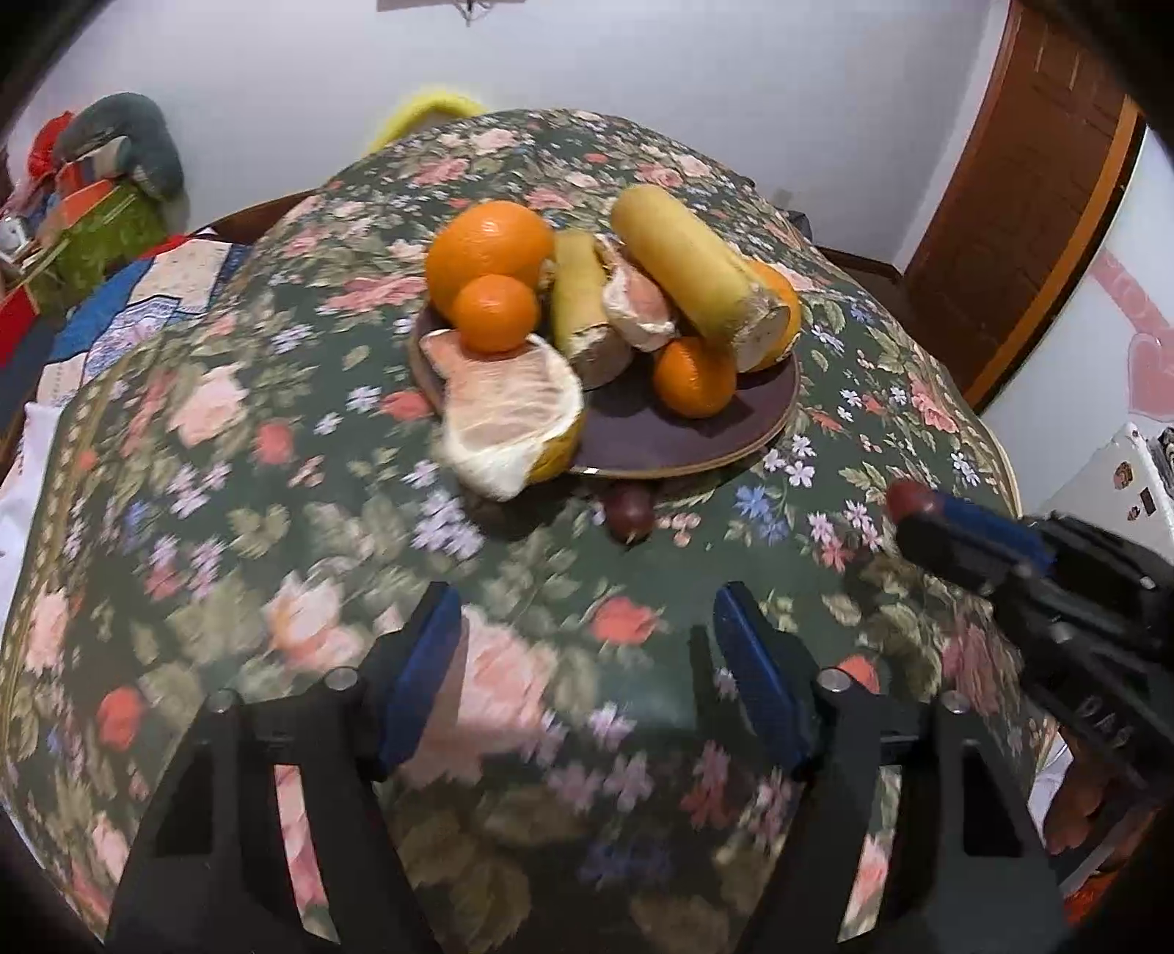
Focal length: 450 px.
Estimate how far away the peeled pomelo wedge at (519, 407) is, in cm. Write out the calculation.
True span ≈ 4.9 cm
Edges: (442, 420), (582, 398)
Span in the image = √((582 − 442)² + (420 − 398)²) = 142 px
Distance = focal length × true span ÷ span in the image = 450 × 4.9 ÷ 142 = 15.5 cm
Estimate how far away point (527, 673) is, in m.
0.13
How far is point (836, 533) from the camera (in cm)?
17.0
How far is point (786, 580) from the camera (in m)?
0.15
